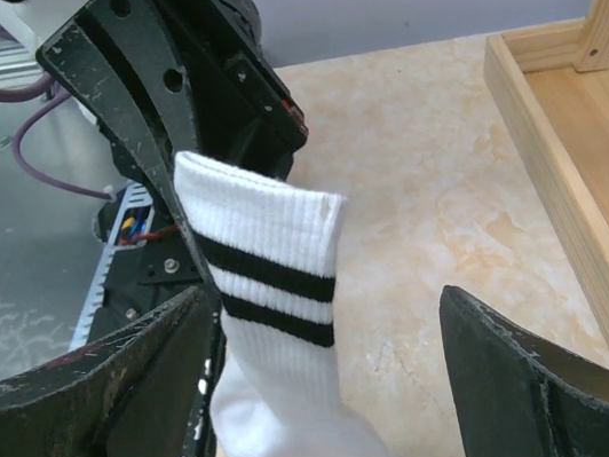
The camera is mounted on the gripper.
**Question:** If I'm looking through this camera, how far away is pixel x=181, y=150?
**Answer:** Somewhere near 19.1cm.

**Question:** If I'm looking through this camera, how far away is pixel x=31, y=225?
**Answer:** Somewhere near 54.6cm.

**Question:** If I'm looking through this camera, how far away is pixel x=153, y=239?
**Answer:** Somewhere near 48.7cm.

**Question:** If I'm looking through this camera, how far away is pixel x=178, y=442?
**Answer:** Somewhere near 12.0cm.

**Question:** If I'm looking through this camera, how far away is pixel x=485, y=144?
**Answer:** Somewhere near 49.3cm.

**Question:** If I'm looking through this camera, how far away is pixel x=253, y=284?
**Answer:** Somewhere near 16.7cm.

